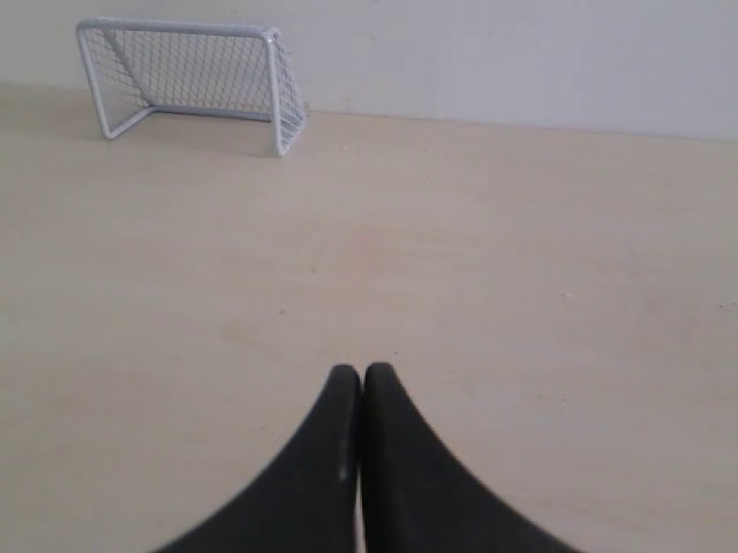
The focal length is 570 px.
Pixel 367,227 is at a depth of 49.4 cm.
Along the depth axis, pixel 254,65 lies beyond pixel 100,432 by 33.2 cm.
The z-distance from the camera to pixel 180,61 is 66.7 cm.
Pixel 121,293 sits 42.0 cm from the camera.
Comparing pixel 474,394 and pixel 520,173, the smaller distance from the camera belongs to pixel 474,394.
